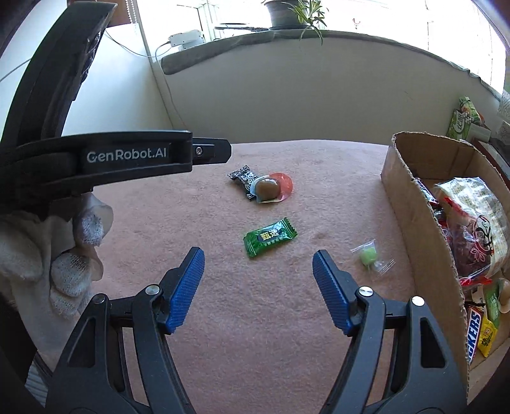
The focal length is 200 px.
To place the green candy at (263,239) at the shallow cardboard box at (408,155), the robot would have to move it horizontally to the right in the image.
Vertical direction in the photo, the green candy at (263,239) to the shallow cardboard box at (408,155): up.
